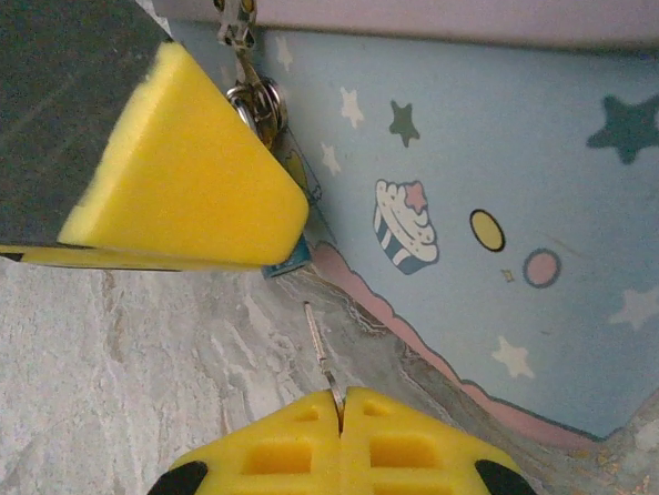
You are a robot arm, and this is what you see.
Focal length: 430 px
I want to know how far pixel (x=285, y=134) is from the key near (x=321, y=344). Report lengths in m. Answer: 0.10 meters.
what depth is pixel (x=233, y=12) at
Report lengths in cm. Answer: 9 centimeters.
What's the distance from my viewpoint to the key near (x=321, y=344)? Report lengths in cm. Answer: 18 centimeters.
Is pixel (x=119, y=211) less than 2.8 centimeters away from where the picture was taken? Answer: No.
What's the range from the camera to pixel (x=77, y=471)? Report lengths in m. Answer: 0.20 meters.
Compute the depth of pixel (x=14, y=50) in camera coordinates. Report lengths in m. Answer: 0.06 meters.
